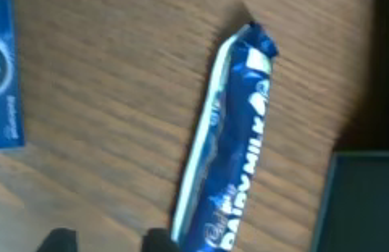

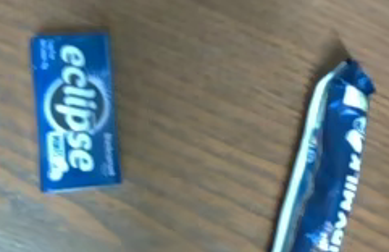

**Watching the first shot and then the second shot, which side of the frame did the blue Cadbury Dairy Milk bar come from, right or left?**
Left.

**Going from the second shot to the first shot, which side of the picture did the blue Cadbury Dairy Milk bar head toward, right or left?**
Left.

